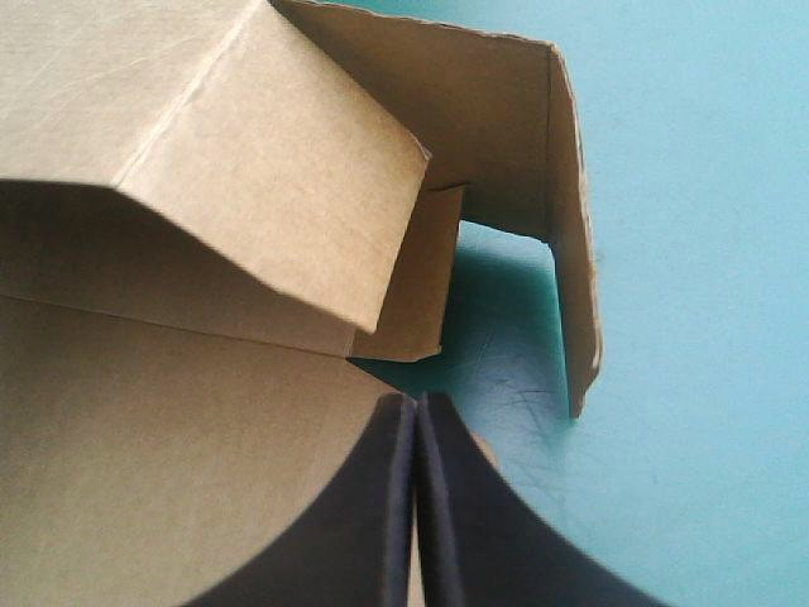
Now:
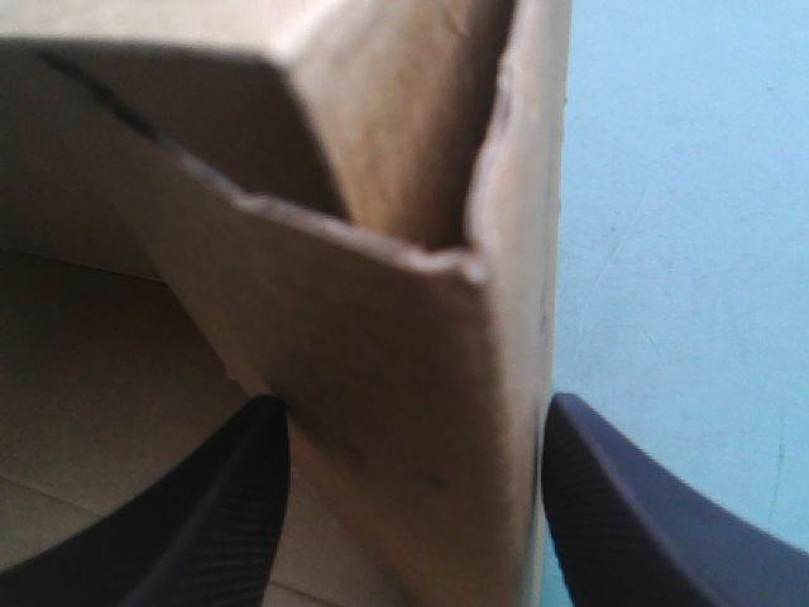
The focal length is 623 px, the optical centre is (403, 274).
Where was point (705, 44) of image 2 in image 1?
[531, 26]
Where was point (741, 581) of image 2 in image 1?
on the gripper
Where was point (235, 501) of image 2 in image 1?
on the gripper
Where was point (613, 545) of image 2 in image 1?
on the gripper
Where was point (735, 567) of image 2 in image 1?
on the gripper
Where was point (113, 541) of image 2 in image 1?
on the gripper
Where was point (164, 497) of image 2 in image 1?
on the gripper
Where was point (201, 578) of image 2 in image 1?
on the gripper
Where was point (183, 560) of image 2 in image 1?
on the gripper
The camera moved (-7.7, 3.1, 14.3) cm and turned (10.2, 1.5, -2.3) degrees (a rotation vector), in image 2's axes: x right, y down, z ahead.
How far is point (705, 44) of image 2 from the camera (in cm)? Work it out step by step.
In image 1: (531, 26)
Lens distortion: small
With the camera's turn undone = (531, 26) rotated by (-10.2, -1.5, 2.3) degrees = (515, 153)
Shift in x = 515 - 705 = -190 px
Pixels from centre = 515 - 403 = 112 px
Depth = (focal length * move right - pixels from centre * move ahead) / shift = (623 * (-7.7) - 112 * 14.3) / (-190) = (-4797.1 - 1601.6) / (-190) = -6398.7 / (-190) = 33.7 cm
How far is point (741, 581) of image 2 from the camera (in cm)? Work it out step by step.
In image 1: it moves with the camera, so can't triangulate
Estimated depth: about 6.3 cm
